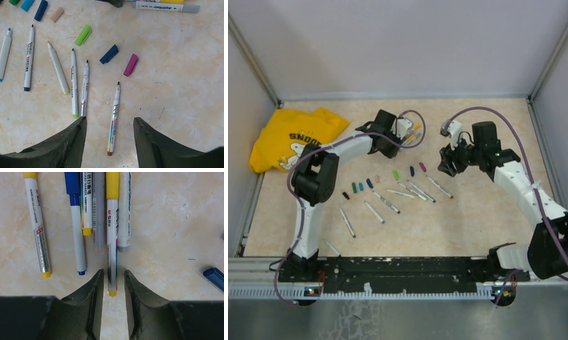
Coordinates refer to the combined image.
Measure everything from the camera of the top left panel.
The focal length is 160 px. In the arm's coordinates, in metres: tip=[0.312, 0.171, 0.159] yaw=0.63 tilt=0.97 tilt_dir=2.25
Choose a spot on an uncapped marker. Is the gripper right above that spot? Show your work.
Uncapped marker: pixel (114, 117)
Spot straight below the gripper: (116, 116)
Gap right in the picture ≈ -0.006 m
Gap up in the picture ≈ -0.001 m
Picture right, in the arm's axes = (cos(yaw), sin(yaw)) = (cos(0.63), sin(0.63)) = (0.808, 0.589)
Picture up, in the arm's axes = (-sin(yaw), cos(yaw)) = (-0.589, 0.808)
Move = gap right * picture right + gap up * picture up = -0.006 * (0.808, 0.589) + (-0.001) * (-0.589, 0.808) = (-0.004, -0.004) m
Goal = tip + move = (0.312, 0.171) + (-0.004, -0.004) = (0.308, 0.167) m
Distance to move = sqrt((-0.004)^2 + (-0.004)^2) = 0.006 m
Lined up (within 0.02 m)? 0.006 < 0.02, so yes
